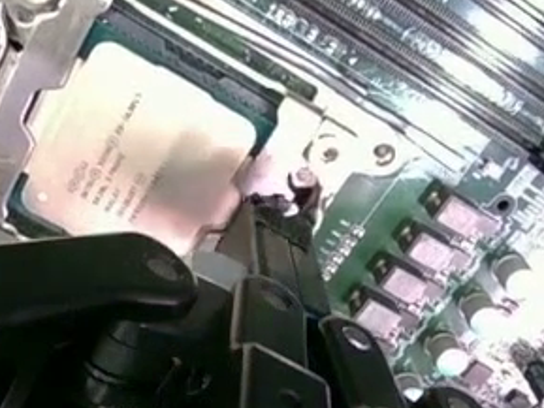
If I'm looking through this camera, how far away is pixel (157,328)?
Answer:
Roughly 0.104 meters from the viewpoint.
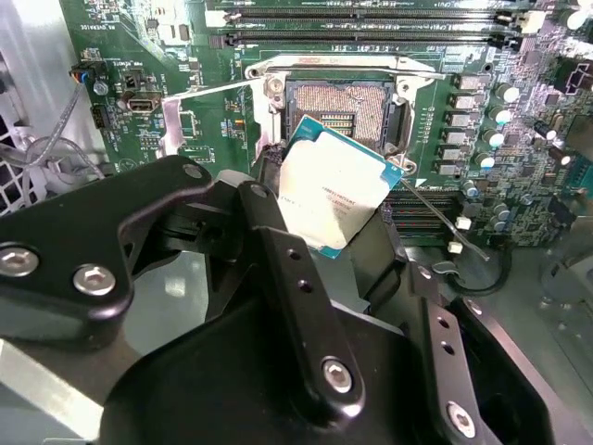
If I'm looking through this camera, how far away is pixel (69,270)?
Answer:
Roughly 0.062 meters from the viewpoint.
